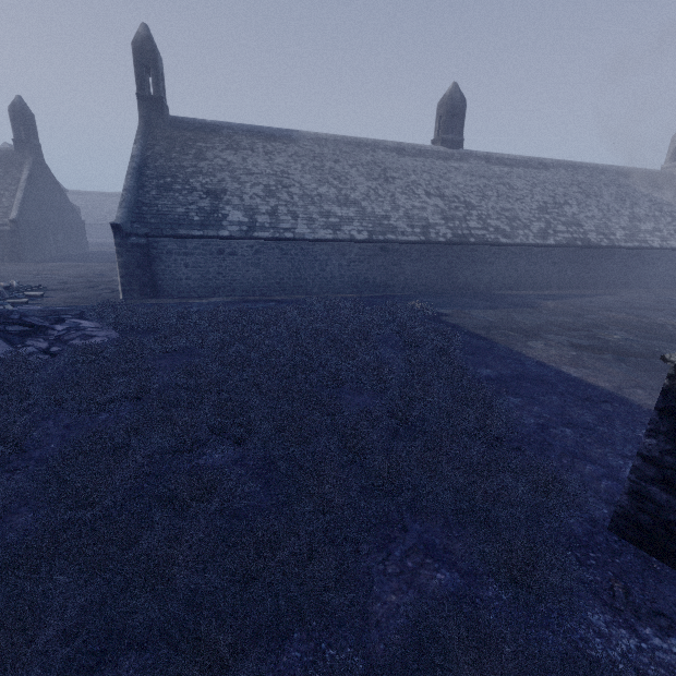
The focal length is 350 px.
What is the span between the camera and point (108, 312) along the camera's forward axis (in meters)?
11.8

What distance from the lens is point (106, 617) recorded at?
9.45 feet

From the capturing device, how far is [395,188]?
20926 mm

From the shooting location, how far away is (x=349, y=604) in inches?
118

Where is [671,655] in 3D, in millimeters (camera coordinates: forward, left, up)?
(2972, -2798, -2671)

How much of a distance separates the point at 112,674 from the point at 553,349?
39.2 feet

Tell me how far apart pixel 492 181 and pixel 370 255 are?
40.2 ft

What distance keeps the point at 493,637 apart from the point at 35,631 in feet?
11.3

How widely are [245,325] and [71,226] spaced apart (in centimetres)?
3748

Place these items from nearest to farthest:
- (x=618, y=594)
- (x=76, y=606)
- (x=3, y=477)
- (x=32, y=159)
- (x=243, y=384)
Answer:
(x=76, y=606) < (x=618, y=594) < (x=3, y=477) < (x=243, y=384) < (x=32, y=159)

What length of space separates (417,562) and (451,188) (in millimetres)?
23159

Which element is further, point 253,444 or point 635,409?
point 635,409

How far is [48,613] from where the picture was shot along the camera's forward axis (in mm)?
2781

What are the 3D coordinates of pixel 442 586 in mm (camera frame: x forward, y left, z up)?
(3467, -1026, -2449)

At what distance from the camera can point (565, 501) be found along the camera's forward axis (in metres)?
4.32

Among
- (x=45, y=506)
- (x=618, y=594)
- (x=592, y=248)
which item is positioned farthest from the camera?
(x=592, y=248)

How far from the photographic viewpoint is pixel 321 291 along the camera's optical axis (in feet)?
60.5

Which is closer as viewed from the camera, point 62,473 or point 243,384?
point 62,473

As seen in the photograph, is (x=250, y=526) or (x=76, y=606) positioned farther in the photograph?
(x=250, y=526)

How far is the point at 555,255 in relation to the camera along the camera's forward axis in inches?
870

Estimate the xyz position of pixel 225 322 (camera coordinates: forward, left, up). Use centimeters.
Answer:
(1131, 368, 52)

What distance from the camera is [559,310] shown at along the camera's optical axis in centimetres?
1673

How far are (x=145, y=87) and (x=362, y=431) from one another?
73.4 ft
